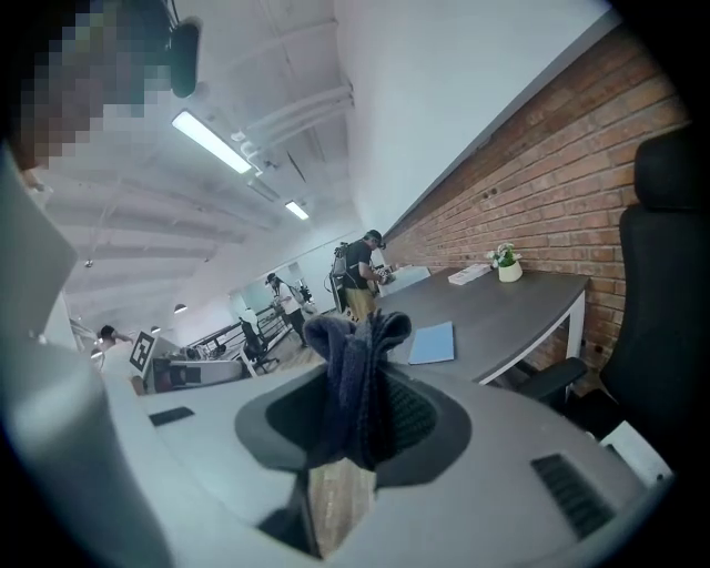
Q: What's the length of the vector from the surface at (312, 215) to the surface at (472, 357)?
A: 3.6 m
B: 5.4 m
A: B
Q: the depth at the surface at (312, 215)?
A: 13.3 m
B: 8.2 m
C: 5.0 m
D: 3.0 m
A: C
Q: Find the distance between the surface at (320, 198) and the surface at (357, 216).
A: 1.3 m
B: 2.3 m
A: A
